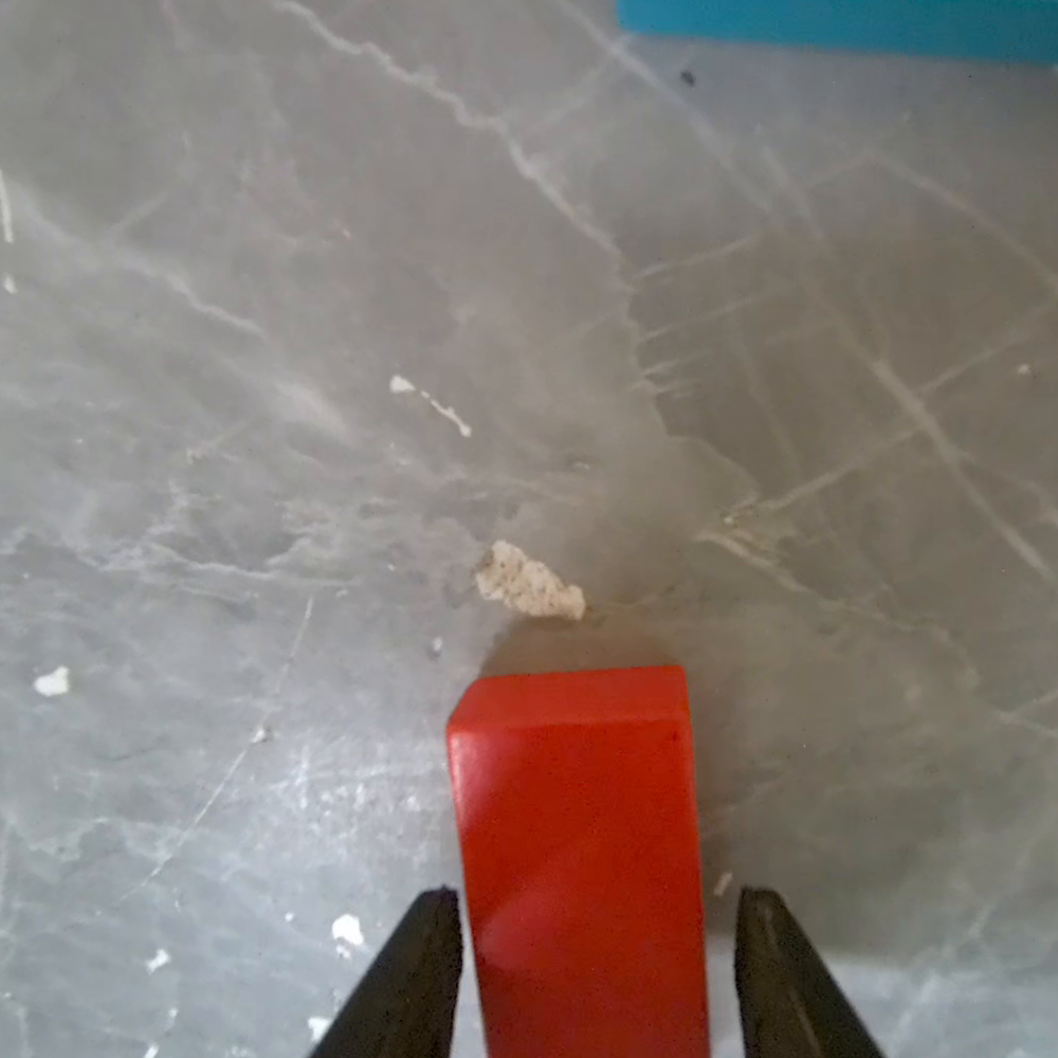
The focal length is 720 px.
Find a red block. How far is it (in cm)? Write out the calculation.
Location: (571, 750)
Endpoints: (471, 923), (702, 908)
Size in pixels = √((702 − 471)² + (923 − 908)²) = 231 px
True size ≈ 2.7 cm
Depth = focal length × true size / size in pixels = 720 × 2.7 / 231 = 8.4 cm
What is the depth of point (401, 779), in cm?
10.4
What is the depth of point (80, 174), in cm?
9.3
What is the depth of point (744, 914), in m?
0.09
